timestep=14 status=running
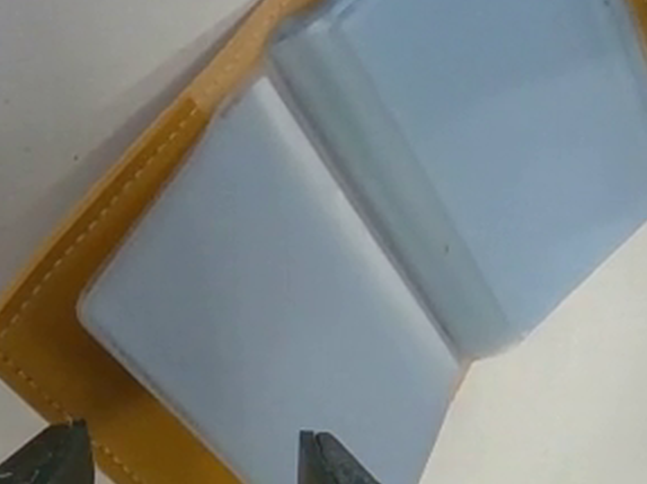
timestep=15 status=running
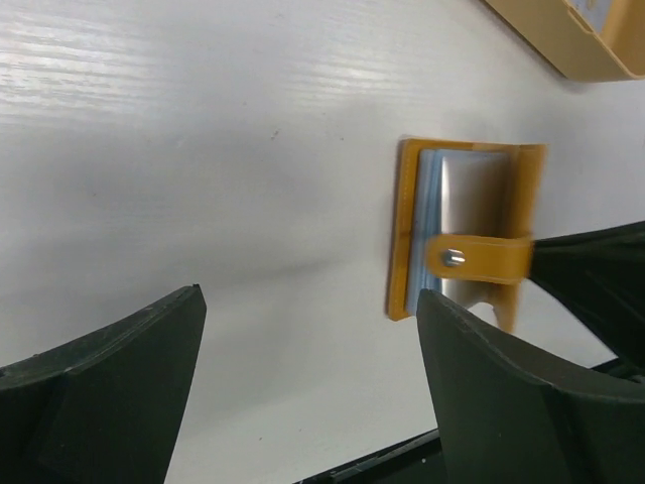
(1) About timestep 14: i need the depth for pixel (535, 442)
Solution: Close to 26.8 centimeters.
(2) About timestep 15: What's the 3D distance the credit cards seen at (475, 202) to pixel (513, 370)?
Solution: The distance is about 18.5 centimeters.
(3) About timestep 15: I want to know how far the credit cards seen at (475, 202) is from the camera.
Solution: Around 24.8 centimeters.
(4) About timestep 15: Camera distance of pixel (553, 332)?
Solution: Maybe 35.7 centimeters.
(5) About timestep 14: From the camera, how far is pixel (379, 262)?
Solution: I'd estimate 20.4 centimeters.
